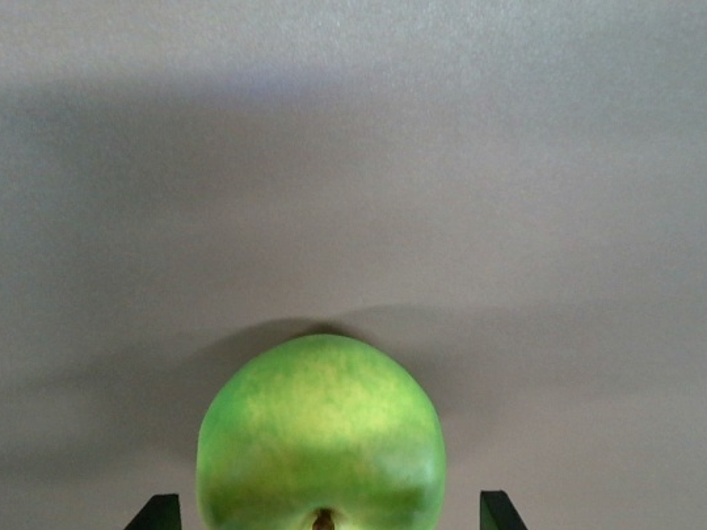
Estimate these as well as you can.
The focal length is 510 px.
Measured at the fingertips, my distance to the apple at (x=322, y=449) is 0.03 meters.
